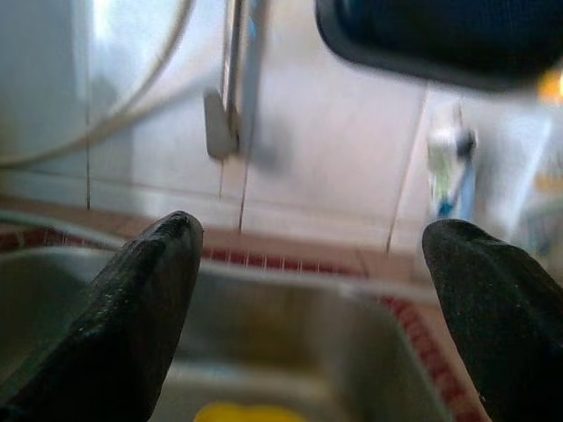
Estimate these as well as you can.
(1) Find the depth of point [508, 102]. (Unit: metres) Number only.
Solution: 0.419
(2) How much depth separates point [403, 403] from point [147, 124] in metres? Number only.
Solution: 0.130
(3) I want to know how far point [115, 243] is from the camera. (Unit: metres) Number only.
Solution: 0.376
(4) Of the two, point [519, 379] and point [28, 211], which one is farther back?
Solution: point [28, 211]
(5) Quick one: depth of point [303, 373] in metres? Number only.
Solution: 0.399
